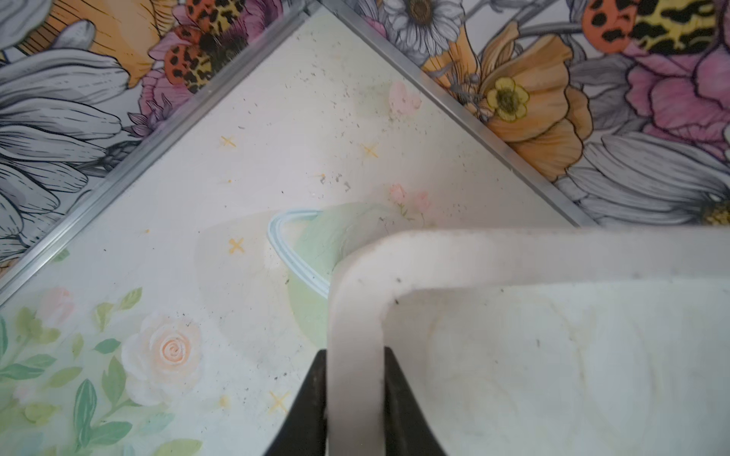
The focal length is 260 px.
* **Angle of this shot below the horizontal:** 79 deg
